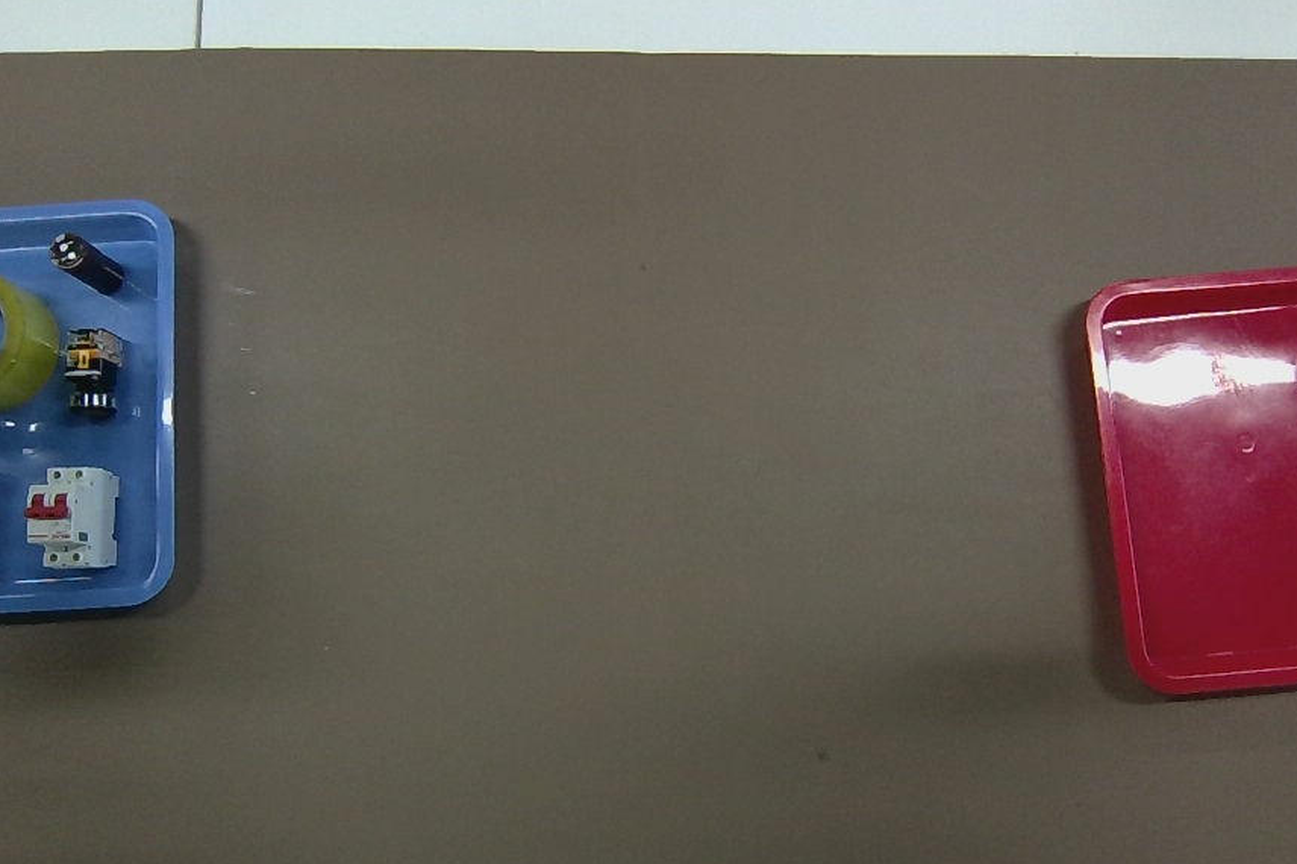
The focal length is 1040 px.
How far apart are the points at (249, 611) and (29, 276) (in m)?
0.343
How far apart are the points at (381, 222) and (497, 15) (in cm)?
21.2
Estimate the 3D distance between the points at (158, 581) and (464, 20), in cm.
54.1
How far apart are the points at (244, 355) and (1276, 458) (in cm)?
86.0
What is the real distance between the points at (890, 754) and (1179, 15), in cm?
68.7
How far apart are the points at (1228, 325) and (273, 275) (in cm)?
80.5
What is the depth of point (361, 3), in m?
0.911
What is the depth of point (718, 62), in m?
0.894
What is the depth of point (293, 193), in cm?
88.3
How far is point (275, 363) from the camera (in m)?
0.871
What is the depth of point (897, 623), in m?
0.844
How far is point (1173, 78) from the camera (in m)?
0.889
